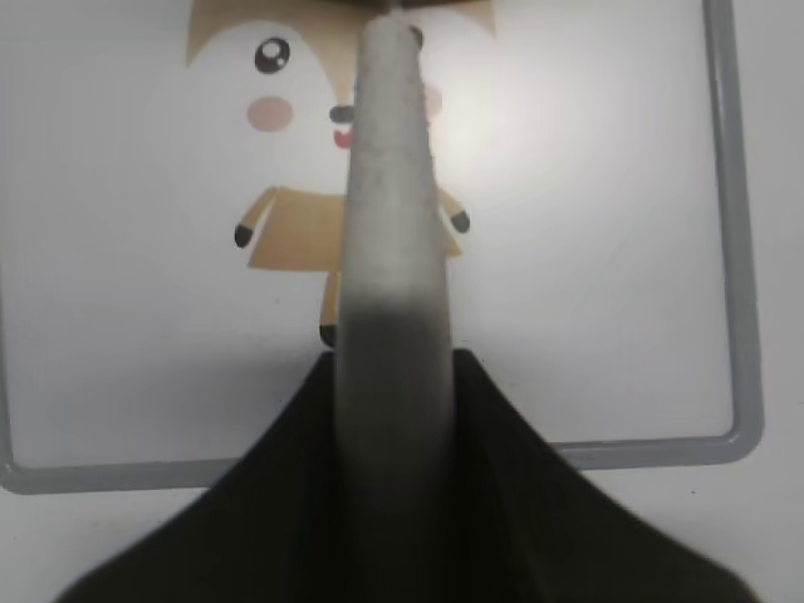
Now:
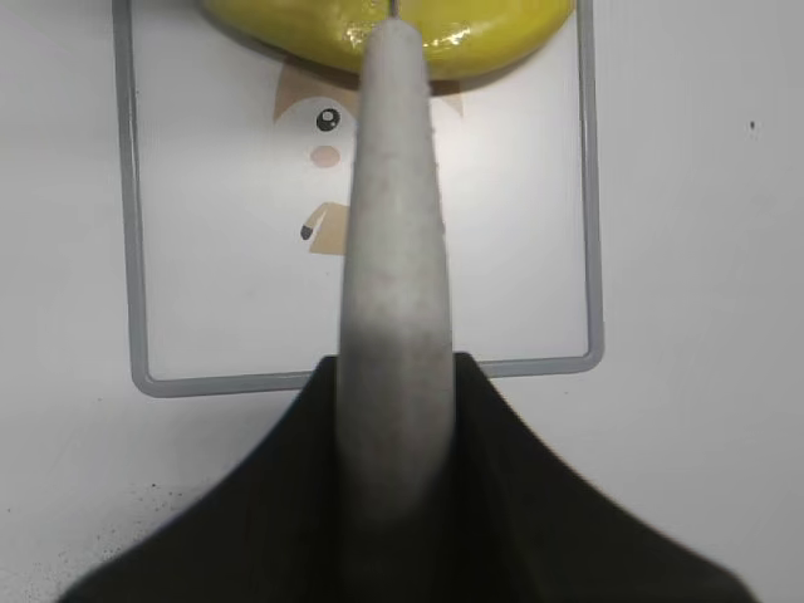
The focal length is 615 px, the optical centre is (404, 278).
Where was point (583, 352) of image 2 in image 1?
[725, 429]
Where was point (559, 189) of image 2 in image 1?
[672, 146]
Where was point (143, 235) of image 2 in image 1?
[5, 247]
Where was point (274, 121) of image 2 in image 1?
[190, 58]
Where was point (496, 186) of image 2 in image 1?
[558, 147]
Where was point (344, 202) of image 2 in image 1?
[303, 185]
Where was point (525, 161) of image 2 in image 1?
[609, 101]
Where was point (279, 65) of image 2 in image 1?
out of view
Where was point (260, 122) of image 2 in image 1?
[170, 58]
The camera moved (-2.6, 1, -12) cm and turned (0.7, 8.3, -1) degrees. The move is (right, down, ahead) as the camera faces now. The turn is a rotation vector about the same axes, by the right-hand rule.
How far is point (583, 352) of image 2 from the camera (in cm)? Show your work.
Same point in image 1: (725, 429)
Lens distortion: small
With the camera's turn undone = (725, 429) rotated by (-0.7, -8.3, 1) degrees = (617, 432)
Parallax in y = 432 - 352 = 80 px
Pixels from centre = 432 - 278 = 154 px
Depth = (focal length × move down - pixels from centre × move ahead) / parallax = (615 × 1 - 154 × (-12)) / 80 = (615 - (-1848)) / 80 = 2463 / 80 = 30.8 cm
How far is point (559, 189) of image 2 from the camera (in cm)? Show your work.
Same point in image 1: (672, 146)
Lens distortion: small
With the camera's turn undone = (672, 146) rotated by (-0.7, -8.3, 1) degrees = (573, 164)
Parallax in y = 164 - 189 = -25 px
Pixels from centre = 164 - 278 = -114 px
Depth = (focal length × move down - pixels from centre × move ahead) / parallax = (615 × 1 - (-114) × (-12)) / (-25) = (615 - 1368) / (-25) = -753 / (-25) = 30.1 cm
